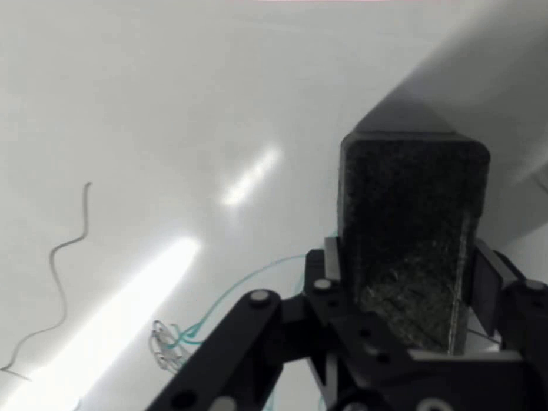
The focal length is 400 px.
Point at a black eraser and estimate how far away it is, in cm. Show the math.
Pixel: (413, 174)
Edges: (338, 227), (472, 245)
Size in the image = √((472 - 338)² + (245 - 227)²) = 135 px
Physical size ≈ 4.8 cm
Distance from the camera = focal length · physical size / size in the image = 400 · 4.8 / 135 = 14.2 cm
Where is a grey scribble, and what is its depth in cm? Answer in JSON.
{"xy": [57, 248], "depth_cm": 20.3}
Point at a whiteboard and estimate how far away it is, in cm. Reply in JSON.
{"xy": [185, 103], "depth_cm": 16.6}
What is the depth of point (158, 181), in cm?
18.2
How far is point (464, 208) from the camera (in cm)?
13.9
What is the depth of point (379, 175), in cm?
13.6
